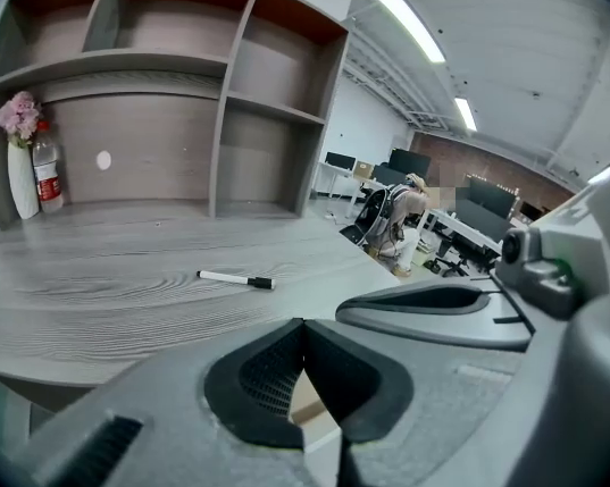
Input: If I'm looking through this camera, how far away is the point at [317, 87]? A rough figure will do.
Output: 15 in.
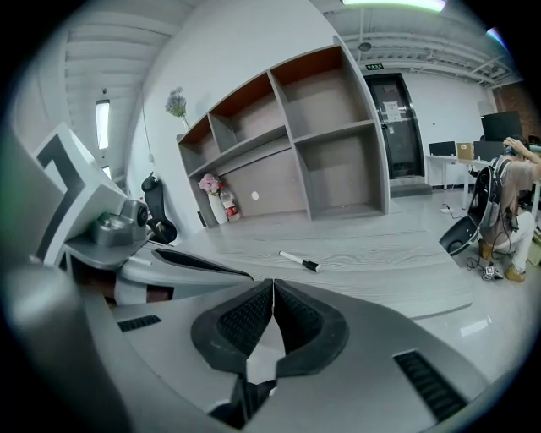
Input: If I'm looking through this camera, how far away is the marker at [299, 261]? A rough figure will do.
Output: 10 in.
